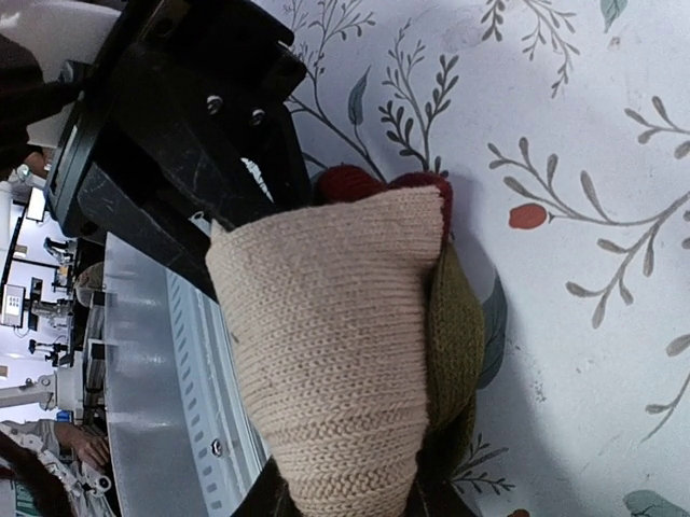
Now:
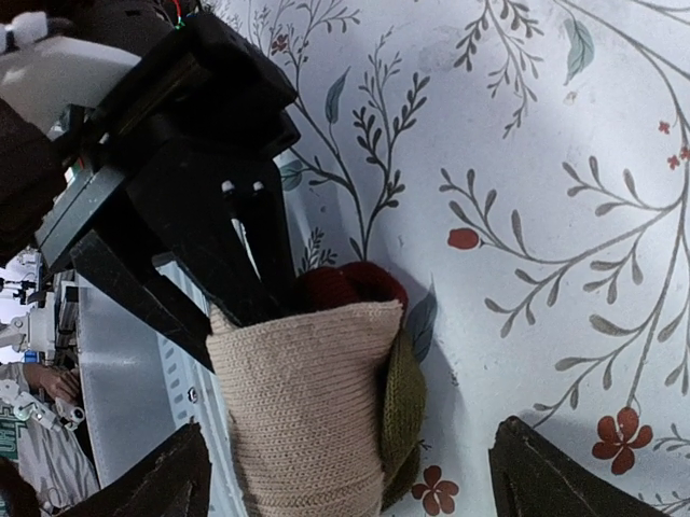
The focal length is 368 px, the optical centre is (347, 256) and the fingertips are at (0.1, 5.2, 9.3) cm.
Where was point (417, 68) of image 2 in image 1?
[443, 50]
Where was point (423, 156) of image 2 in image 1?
[464, 136]
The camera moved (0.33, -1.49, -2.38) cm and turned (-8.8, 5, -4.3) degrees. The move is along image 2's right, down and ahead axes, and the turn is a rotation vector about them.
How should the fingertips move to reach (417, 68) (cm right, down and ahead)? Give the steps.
Same point in image 1: (443, 50)
Lens distortion: too large to triangulate
Estimated depth: about 12.9 cm
Right of the camera: about 2.8 cm
Down from the camera: about -7.3 cm
Offset = (right, down, depth) - fingertips = (2.8, -7.3, 12.9) - (0.1, 5.2, 9.3) = (2.7, -12.5, 3.6) cm
Between the fingers? no
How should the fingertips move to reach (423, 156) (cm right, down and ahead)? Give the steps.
Same point in image 1: (464, 136)
Lens distortion: small
Corrected for the turn = (464, 136) rotated by (8.8, -5, 4.3) degrees = (447, 82)
Disparity in y = 82 - 156 = -74 px
Pixels from centre = 82 - 256 = -174 px
Depth = (focal length * move down - pixels from centre * move ahead) / disparity = (368 * (-1.49) - (-174) * (-2.38)) / (-74) = (-548.32 - 414.12) / (-74) = -962.44 / (-74) = 13.0 cm
Right of the camera: about 2.8 cm
Down from the camera: about -3.7 cm
Offset = (right, down, depth) - fingertips = (2.8, -3.7, 13.0) - (0.1, 5.2, 9.3) = (2.7, -8.9, 3.7) cm
Between the fingers? no
